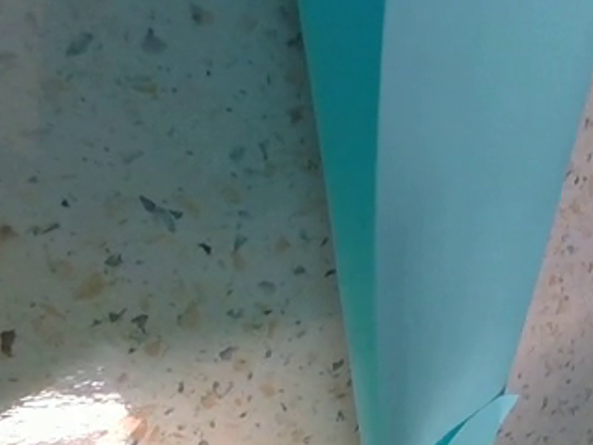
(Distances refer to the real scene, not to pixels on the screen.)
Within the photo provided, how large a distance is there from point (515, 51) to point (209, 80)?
0.054 metres

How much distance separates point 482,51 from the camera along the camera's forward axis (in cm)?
11.6

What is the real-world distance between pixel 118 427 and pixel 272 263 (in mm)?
34

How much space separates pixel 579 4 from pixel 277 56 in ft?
0.205

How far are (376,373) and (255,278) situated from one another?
0.98 inches

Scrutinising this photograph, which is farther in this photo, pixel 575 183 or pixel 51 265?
pixel 575 183

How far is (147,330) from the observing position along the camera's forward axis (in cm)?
10.9

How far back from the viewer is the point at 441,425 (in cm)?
13.9

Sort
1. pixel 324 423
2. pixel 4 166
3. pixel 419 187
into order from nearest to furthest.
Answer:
pixel 4 166 < pixel 419 187 < pixel 324 423

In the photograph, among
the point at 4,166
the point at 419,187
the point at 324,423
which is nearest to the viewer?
the point at 4,166

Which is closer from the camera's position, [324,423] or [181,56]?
[181,56]

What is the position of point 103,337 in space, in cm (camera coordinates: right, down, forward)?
(-2.7, 1.7, 10.5)

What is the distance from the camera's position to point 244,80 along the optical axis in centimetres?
10.5

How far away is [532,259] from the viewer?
150 mm

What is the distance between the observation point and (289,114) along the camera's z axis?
111 mm

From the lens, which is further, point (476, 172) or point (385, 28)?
point (476, 172)

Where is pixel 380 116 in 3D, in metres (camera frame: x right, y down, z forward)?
(0.012, -0.015, 0.105)

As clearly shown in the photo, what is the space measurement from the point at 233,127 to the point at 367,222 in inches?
0.94

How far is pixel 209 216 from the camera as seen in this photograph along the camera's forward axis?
0.109m

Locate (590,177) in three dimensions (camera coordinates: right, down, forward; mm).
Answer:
(65, -10, 155)

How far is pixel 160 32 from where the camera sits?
0.319 feet

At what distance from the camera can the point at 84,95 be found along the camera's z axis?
0.095m
